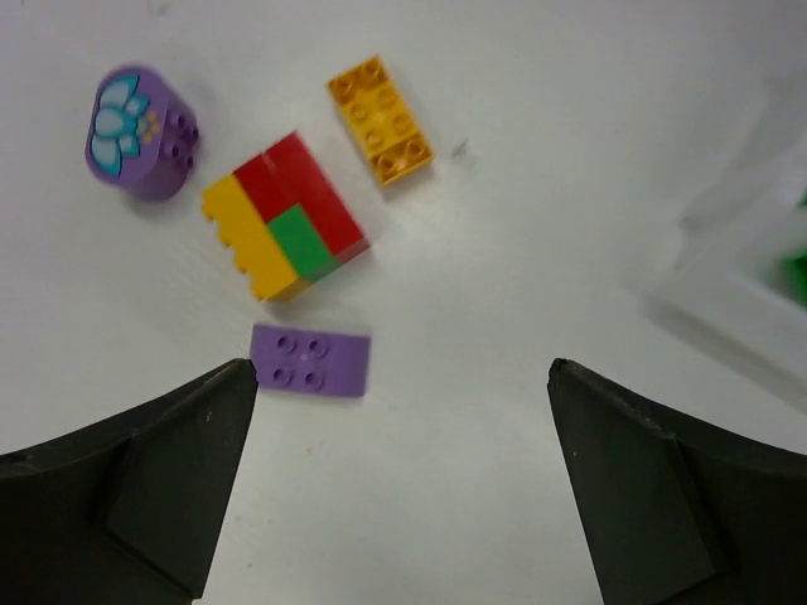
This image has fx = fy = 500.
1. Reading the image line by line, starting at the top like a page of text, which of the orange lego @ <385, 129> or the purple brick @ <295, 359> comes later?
The purple brick
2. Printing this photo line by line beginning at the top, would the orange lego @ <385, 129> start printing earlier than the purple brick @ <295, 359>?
Yes
